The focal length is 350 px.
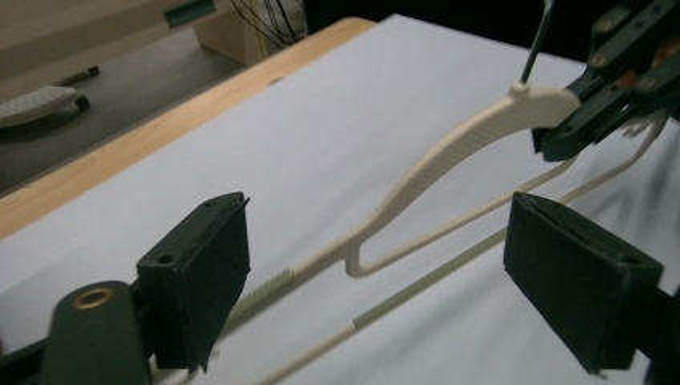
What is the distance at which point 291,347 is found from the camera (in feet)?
0.762

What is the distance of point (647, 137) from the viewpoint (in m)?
0.326

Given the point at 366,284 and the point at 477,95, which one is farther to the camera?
the point at 477,95

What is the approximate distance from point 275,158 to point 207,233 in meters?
0.293

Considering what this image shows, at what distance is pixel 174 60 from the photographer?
1.878 meters

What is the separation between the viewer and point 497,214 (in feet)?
0.975

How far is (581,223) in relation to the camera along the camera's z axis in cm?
7.5

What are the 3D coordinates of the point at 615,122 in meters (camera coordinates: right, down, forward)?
(0.131, -0.033, 0.165)

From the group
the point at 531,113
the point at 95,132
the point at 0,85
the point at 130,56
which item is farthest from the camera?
the point at 130,56

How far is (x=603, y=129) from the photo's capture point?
166 mm

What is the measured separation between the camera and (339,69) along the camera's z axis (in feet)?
1.572

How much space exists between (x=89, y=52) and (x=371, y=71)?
3.835 ft

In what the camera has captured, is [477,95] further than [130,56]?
No

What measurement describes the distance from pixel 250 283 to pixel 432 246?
145mm

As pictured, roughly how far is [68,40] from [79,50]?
40 millimetres

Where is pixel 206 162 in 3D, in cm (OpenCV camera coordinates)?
(-14.1, -3.1, 36.5)

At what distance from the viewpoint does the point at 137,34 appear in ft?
4.090
